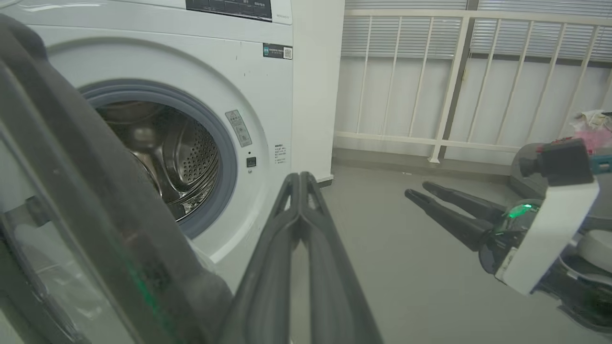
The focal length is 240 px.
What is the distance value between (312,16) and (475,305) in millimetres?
1327

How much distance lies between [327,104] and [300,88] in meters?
0.20

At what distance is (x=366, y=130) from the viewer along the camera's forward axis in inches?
75.75

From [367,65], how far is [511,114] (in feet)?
3.39

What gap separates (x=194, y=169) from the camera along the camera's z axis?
850mm

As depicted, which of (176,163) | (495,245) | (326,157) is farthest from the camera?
(326,157)

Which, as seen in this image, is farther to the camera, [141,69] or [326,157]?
[326,157]

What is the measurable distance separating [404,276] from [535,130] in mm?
1518

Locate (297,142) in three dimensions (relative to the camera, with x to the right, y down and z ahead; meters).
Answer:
(-0.039, -0.129, 1.293)

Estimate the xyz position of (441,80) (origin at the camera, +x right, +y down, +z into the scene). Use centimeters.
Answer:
(93.3, -58.3, 158.1)

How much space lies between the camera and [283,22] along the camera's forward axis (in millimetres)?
463

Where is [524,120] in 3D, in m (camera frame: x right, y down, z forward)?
(1.484, -0.306, 1.525)

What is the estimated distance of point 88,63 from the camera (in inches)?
13.31

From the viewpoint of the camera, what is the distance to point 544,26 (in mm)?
1286

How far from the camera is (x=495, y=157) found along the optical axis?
1.67 metres

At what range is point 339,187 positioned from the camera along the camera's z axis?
4.955 ft

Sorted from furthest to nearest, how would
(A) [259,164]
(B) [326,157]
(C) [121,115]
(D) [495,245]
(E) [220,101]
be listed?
(B) [326,157], (C) [121,115], (A) [259,164], (E) [220,101], (D) [495,245]

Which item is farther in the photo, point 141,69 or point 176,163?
point 176,163

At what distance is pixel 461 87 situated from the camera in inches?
61.96

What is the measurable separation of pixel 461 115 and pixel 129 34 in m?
1.90

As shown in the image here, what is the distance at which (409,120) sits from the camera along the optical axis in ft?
5.78

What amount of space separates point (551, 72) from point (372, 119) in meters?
1.12

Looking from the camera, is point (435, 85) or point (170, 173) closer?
point (170, 173)
